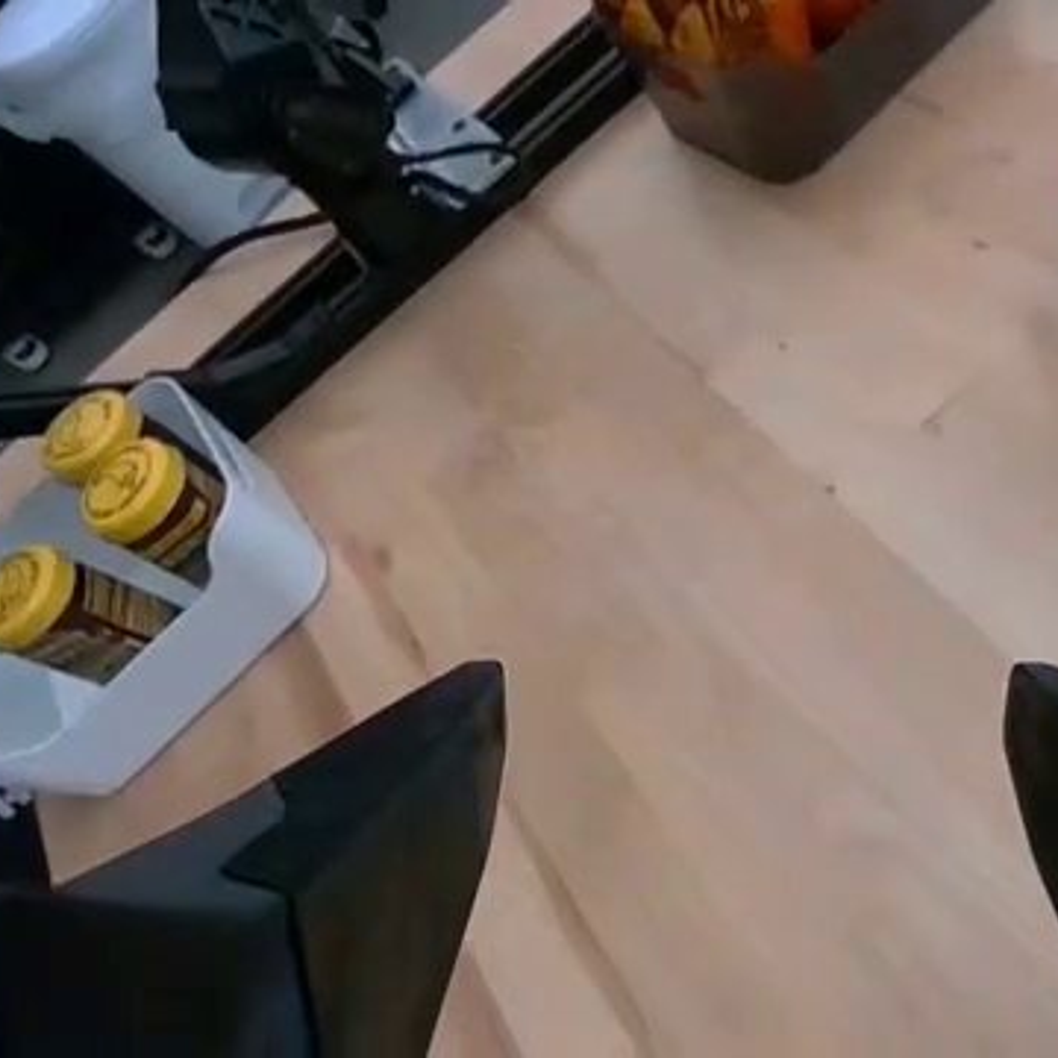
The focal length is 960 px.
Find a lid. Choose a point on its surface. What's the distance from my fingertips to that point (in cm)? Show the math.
Where the fingertips would meet: pixel (755, 695), depth ≈ 10.9 cm
Lid: pixel (127, 495), depth ≈ 43.1 cm
Forward = object depth - fingertip depth = 43.1 - 10.9 = 32.2 cm
Right of the fingertips ≈ -25.4 cm
Down from the fingertips ≈ -3.6 cm
Total distance = √(forward² + right² + down²) = √(32.2² + (-25.4)² + (-3.6)²) = 41.2 cm
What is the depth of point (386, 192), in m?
0.545
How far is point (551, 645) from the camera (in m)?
0.432
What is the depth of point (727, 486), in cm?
43.3
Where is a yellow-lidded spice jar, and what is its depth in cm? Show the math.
Location: (57, 612)
Opposite edges: (45, 666), (91, 568)
Apparent size = √((91 - 45)² + (666 - 568)²) = 108 px
Actual size ≈ 5.1 cm
Distance from the camera = focal length · actual size / apparent size = 960 · 5.1 / 108 = 45.3 cm
